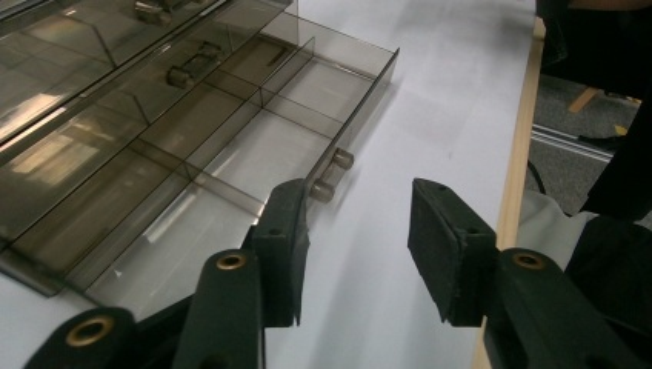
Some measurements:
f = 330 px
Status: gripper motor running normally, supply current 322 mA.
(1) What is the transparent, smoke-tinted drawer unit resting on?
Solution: The drawer unit is resting on a white tabletop.
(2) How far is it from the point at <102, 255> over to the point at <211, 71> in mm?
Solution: 112
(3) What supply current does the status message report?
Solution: 322 mA
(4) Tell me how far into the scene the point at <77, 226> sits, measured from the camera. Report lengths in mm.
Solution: 165
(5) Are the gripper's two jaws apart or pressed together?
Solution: Apart
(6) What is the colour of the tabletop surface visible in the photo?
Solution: The tabletop surface is white.
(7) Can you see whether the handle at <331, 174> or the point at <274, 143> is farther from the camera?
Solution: point at <274, 143>
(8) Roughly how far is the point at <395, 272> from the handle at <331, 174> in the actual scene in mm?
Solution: 62
